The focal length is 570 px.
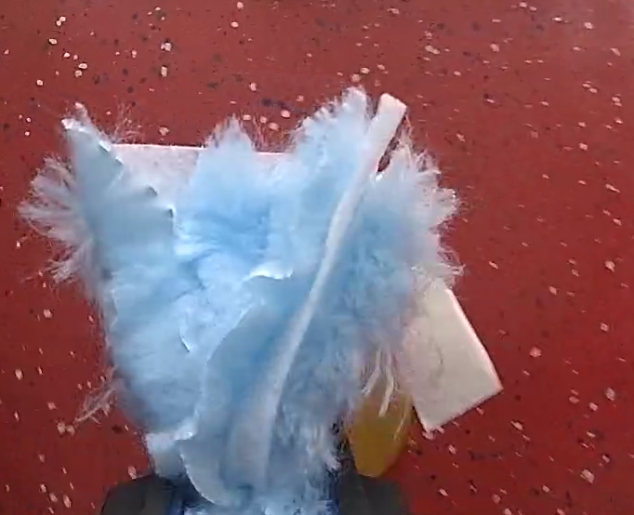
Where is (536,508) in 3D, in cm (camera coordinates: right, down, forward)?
(8.7, 9.4, 19.5)

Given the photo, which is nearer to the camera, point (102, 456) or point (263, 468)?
point (263, 468)

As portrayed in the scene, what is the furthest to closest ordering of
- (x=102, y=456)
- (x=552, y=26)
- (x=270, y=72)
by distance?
(x=552, y=26) > (x=270, y=72) > (x=102, y=456)

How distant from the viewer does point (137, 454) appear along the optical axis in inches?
6.80

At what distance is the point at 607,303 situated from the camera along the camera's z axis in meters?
0.21

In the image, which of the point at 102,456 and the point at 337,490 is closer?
the point at 337,490

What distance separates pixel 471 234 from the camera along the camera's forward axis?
0.20m

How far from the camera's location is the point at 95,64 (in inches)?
7.35

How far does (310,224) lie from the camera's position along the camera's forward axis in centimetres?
9.3

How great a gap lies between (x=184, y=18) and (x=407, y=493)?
0.19m

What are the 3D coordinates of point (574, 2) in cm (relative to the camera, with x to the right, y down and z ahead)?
(12.1, -11.8, 22.8)

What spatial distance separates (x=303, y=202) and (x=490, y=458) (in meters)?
0.14

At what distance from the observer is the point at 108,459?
17.1 centimetres

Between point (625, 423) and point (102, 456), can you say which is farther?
point (625, 423)

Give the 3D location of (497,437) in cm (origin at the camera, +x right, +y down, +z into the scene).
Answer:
(6.7, 6.4, 19.5)

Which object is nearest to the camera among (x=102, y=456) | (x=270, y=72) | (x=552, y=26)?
(x=102, y=456)

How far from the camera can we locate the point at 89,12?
18.9 centimetres

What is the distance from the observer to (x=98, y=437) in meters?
0.17

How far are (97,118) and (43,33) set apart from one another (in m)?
0.04

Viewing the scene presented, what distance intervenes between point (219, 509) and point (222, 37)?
0.16 meters

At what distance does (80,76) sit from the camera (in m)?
0.18

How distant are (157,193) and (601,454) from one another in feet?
0.66

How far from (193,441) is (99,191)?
0.147 ft
